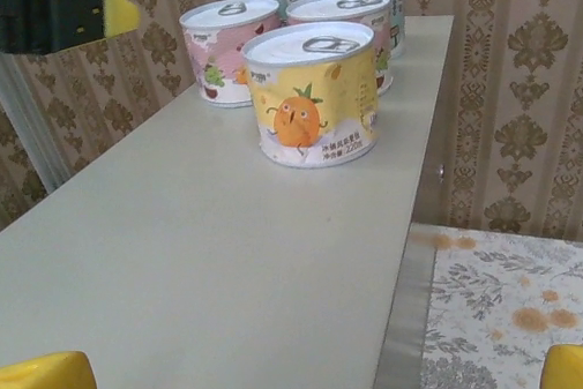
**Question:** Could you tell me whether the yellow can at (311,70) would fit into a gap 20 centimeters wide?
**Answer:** Yes.

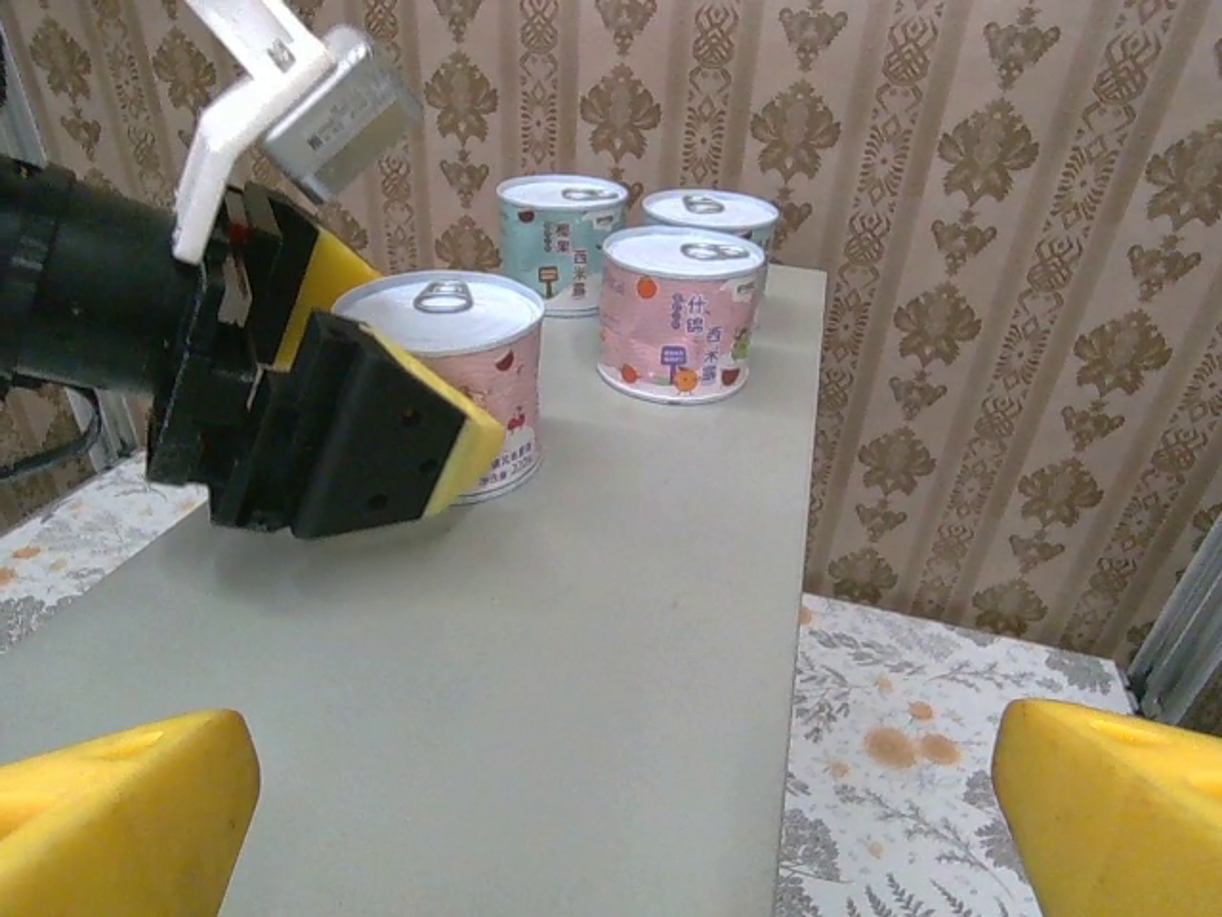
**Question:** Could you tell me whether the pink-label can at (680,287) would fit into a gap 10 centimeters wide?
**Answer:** Yes.

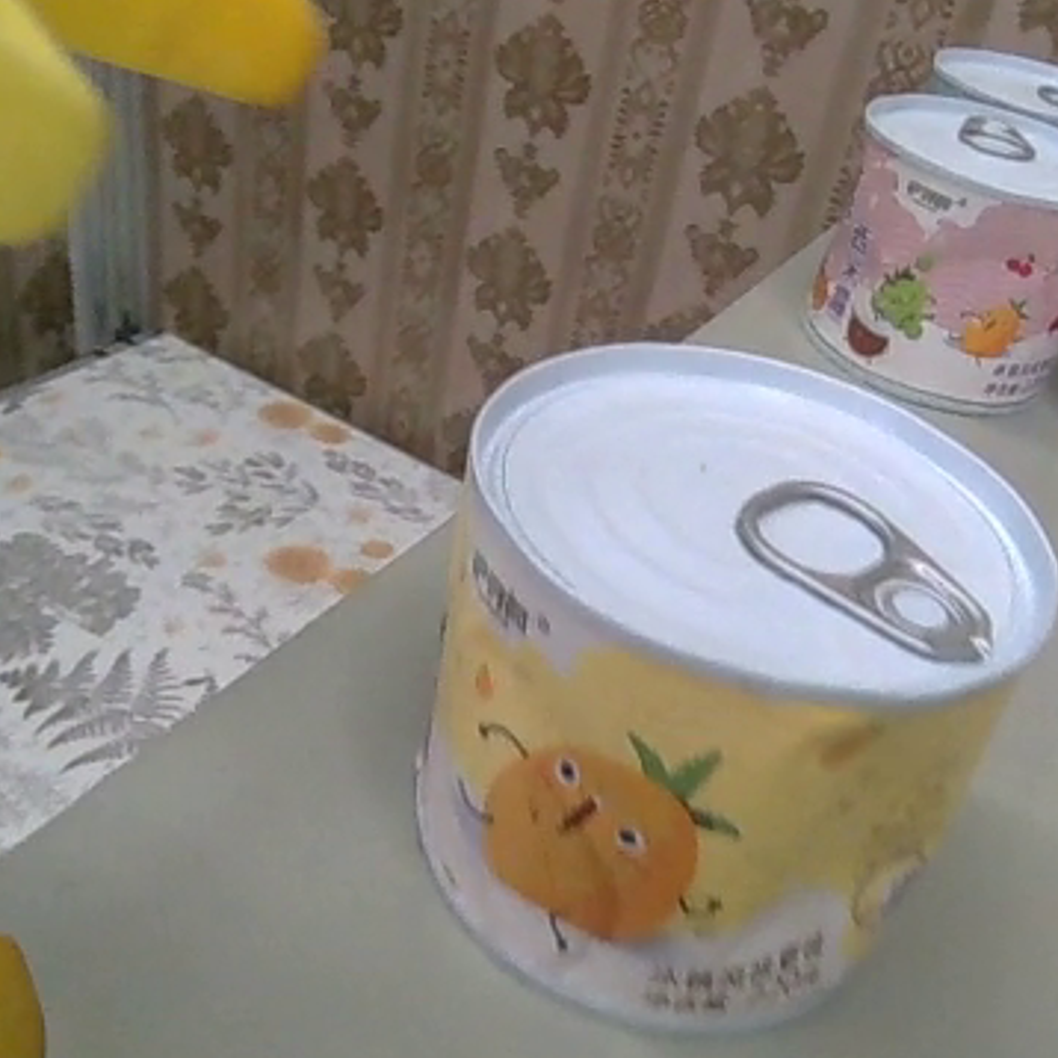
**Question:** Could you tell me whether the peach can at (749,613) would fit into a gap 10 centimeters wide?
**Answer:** Yes.

